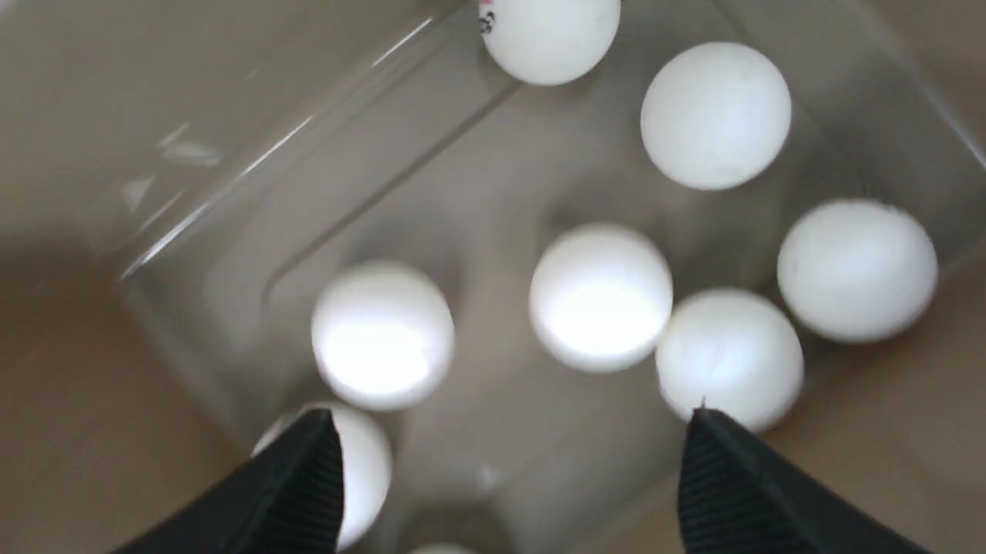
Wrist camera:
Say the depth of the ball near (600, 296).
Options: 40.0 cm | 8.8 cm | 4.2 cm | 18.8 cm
18.8 cm
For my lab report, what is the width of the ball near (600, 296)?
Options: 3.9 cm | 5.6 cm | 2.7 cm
3.9 cm
